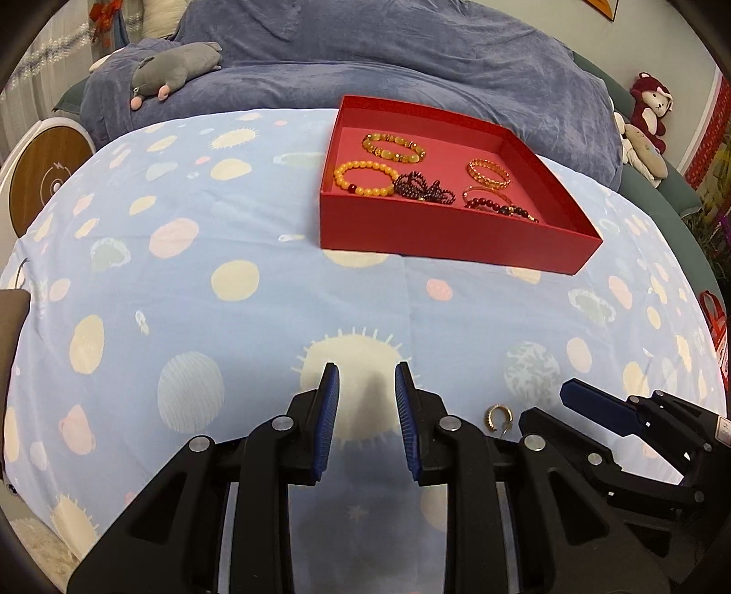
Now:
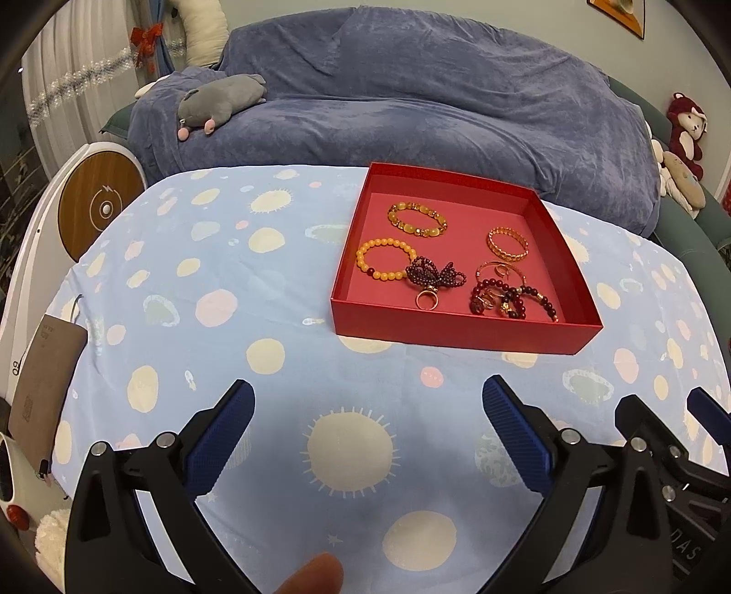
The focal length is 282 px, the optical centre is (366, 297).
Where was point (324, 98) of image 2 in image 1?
[282, 63]
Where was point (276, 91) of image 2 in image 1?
[232, 58]
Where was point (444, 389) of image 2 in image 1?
[455, 302]
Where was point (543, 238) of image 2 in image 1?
[523, 171]
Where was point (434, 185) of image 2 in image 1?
[408, 119]
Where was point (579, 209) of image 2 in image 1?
hidden
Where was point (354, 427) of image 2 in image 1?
[357, 353]
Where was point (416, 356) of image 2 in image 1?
[417, 268]
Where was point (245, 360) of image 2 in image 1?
[209, 287]
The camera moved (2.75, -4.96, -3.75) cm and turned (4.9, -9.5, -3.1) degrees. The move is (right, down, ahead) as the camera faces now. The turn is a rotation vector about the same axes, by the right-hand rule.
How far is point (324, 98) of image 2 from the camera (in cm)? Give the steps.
Match in image 1: (282, 63)
Lens distortion: too large to triangulate
Depth ~ 99.6 cm
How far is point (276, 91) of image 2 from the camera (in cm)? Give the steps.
Match in image 1: (232, 58)
Lens distortion: too large to triangulate
Depth ~ 104.0 cm
